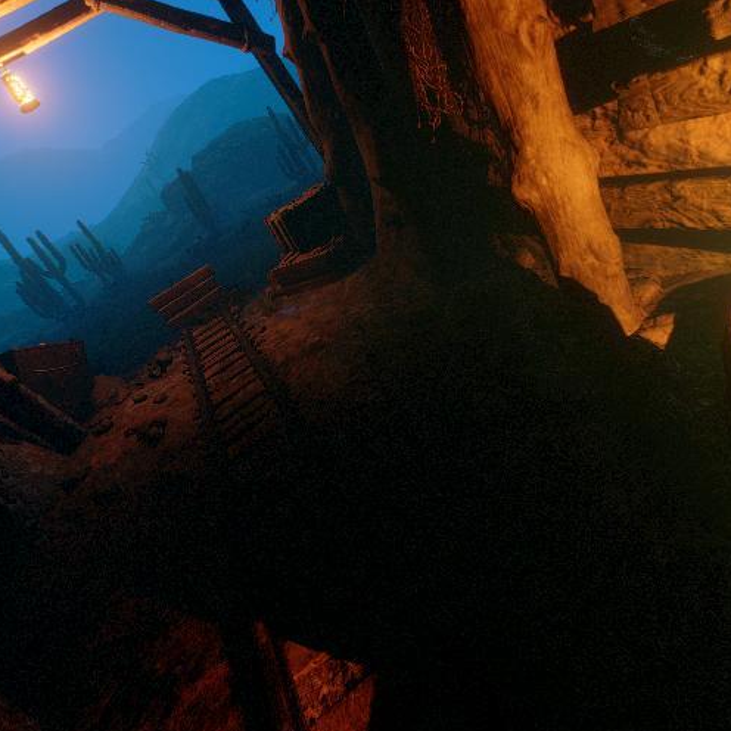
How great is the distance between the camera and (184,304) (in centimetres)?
757

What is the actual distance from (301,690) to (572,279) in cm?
255

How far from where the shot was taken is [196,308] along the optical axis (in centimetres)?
767

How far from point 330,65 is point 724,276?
324 cm

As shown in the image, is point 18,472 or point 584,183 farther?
point 18,472

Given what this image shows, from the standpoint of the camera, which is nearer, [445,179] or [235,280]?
[445,179]

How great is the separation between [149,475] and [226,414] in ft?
2.94

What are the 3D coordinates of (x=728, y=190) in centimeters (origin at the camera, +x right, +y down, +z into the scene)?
(156, -77, 215)

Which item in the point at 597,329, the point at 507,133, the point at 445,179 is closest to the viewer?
the point at 507,133

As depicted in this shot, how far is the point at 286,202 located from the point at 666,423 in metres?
20.3

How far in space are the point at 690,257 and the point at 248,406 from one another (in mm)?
3780

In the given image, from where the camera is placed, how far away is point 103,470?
472 cm

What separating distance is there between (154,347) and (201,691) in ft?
29.8

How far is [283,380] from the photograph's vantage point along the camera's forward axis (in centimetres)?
458

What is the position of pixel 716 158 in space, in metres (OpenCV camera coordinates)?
(1.91, -1.15, 2.70)

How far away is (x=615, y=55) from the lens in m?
2.55

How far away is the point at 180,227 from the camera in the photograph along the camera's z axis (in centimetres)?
2877

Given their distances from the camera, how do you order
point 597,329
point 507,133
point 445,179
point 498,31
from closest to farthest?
1. point 498,31
2. point 507,133
3. point 597,329
4. point 445,179

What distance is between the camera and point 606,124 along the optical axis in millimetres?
2933

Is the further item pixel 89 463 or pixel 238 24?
pixel 238 24

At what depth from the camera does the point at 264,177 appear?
1236 inches

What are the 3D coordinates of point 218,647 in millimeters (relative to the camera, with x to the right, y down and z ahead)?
(-789, 1475, 2552)

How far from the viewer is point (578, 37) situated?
270cm
